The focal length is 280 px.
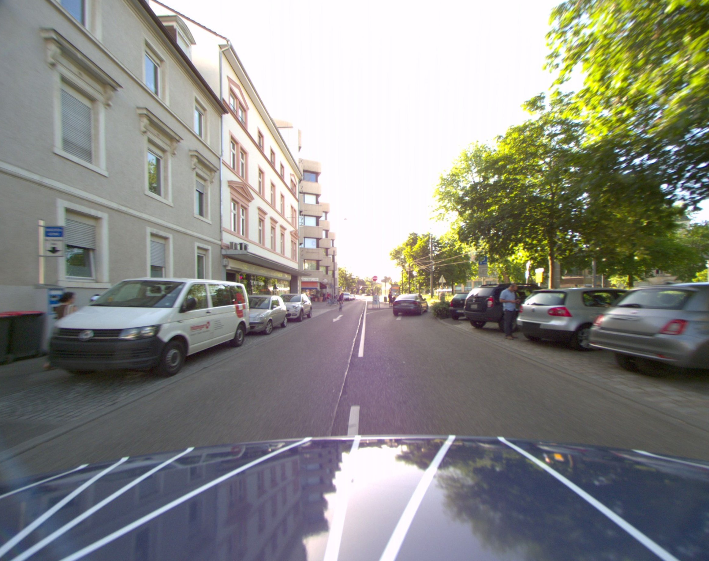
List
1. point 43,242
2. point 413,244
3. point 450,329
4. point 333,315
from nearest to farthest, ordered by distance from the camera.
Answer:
point 43,242 → point 450,329 → point 333,315 → point 413,244

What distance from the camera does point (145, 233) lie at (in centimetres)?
1042

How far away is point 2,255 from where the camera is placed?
6370mm

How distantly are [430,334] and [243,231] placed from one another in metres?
14.7

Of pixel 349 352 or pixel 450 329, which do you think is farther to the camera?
pixel 450 329

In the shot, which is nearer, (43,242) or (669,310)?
(669,310)

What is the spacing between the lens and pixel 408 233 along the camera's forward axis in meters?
65.1

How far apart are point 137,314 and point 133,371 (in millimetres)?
1111

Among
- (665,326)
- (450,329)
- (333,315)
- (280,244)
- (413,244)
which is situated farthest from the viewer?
(413,244)

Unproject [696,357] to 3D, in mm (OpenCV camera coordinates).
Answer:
(4692, 1055, 3704)

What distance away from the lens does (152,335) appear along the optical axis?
195 inches

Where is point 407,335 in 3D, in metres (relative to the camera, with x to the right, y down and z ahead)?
(2.01, 2.10, 10.50)

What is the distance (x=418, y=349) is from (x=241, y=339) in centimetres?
532

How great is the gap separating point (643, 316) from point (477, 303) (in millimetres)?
5243

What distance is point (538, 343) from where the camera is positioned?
7.38 metres

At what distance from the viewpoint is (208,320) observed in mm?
6590

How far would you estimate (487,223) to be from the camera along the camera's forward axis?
11.8 m

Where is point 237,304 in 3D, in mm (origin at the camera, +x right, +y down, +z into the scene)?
(-3489, 728, 8361)

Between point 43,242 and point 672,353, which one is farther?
point 43,242

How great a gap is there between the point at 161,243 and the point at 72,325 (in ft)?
25.0

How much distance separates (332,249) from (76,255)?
6216 cm

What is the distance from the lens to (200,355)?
6.26 meters

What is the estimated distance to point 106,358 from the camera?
4.44 meters
